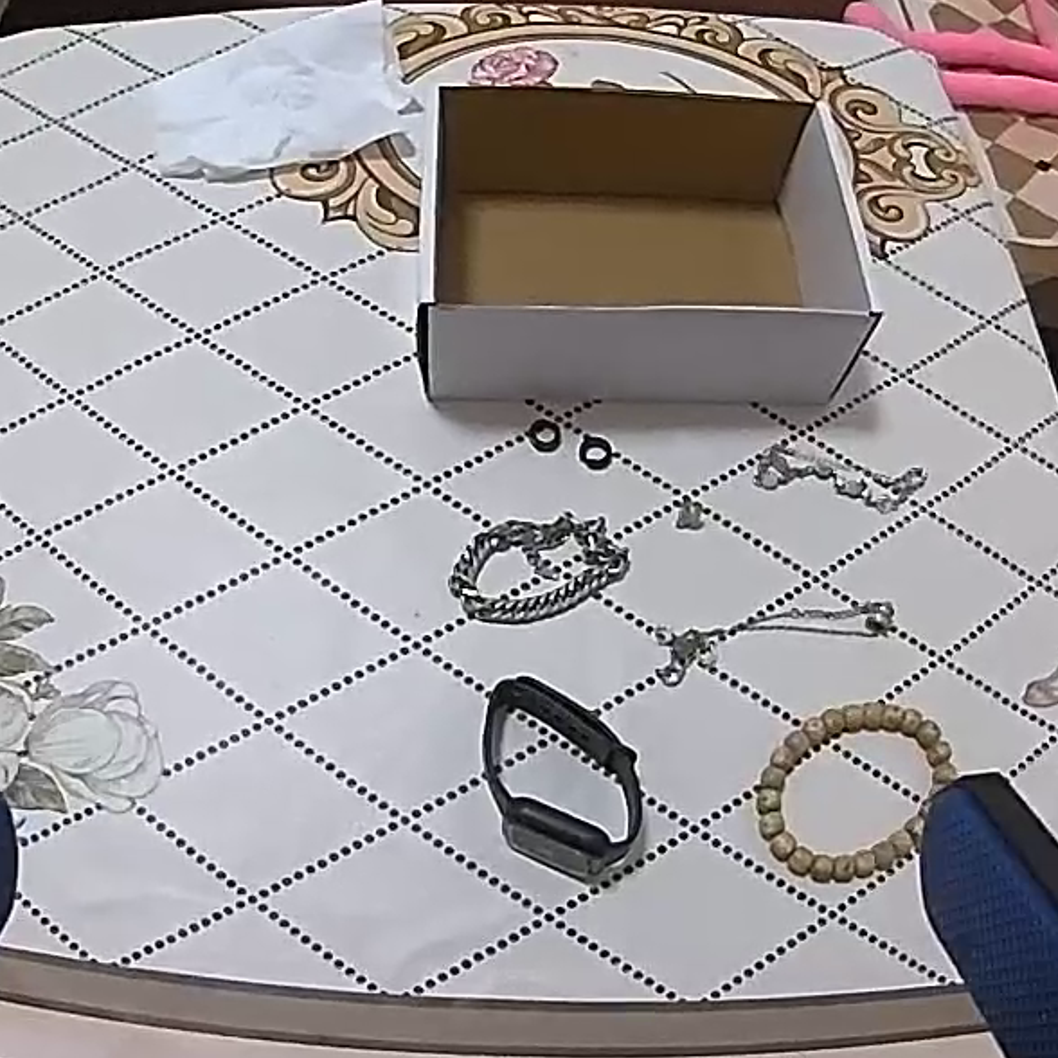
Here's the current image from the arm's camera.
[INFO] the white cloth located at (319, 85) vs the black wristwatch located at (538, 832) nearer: black wristwatch
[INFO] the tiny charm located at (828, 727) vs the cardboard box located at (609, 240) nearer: tiny charm
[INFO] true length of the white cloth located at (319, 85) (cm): 13
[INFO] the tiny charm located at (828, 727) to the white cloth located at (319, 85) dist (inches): 16
